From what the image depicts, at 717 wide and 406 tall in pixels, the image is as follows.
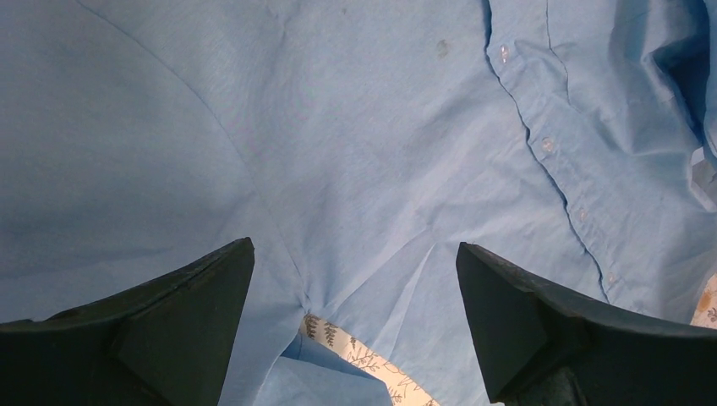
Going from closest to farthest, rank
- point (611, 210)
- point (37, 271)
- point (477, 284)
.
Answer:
point (477, 284), point (37, 271), point (611, 210)

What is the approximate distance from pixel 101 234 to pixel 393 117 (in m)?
0.18

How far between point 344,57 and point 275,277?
0.14 meters

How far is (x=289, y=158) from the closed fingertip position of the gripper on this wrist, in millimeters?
96

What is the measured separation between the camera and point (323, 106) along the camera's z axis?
0.744ft

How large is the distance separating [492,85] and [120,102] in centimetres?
24.5

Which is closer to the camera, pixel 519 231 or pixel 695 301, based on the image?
pixel 519 231

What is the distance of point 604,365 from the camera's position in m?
0.06

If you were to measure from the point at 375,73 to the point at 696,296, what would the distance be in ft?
1.66

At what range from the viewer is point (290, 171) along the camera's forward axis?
0.22 metres

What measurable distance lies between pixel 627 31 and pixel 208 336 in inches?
16.05

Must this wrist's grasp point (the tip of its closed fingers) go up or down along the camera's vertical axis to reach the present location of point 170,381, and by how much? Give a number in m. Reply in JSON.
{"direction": "down", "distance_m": 0.023}

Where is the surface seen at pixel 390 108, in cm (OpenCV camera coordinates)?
(2.0, -6.6, 24.4)

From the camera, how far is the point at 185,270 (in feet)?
0.35

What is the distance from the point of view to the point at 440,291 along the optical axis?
27.8cm

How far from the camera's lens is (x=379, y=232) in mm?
248

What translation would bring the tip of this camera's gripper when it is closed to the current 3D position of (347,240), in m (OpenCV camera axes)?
(-0.007, 0.003, 0.089)

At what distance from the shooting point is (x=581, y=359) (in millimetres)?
68

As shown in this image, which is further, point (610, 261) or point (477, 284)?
point (610, 261)

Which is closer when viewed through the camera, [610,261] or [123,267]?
[123,267]

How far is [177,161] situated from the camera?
198 millimetres

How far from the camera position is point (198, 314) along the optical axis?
0.10m

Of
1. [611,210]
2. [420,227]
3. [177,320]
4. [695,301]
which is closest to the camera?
[177,320]

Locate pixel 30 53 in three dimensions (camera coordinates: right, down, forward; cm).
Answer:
(-15.3, -7.1, 16.7)

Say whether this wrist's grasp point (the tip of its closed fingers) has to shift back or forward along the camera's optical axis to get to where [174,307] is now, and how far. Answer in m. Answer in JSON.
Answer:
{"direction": "back", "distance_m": 0.061}

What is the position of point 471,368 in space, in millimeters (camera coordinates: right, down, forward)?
(93, 135, 302)

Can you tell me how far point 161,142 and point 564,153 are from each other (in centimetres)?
31.2
